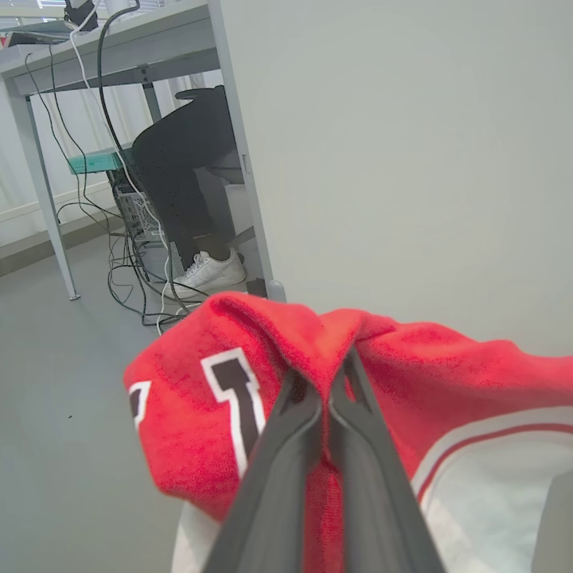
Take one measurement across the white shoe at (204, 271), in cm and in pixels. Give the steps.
Real size ≈ 25.9 cm
Edge pixels: (173, 281), (240, 261)
Size in pixels = √((240 − 173)² + (281 − 261)²) = 70 px
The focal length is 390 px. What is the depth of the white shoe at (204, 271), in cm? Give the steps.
Depth = focal length × real size ÷ size in pixels = 390 × 25.9 ÷ 70 = 144.3 cm
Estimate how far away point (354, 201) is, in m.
0.690
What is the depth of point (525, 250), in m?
0.598
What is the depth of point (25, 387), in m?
1.070
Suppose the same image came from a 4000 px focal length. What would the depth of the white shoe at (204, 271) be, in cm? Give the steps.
Depth = focal length × real size ÷ size in pixels = 4000 × 25.9 ÷ 70 = 1480.0 cm
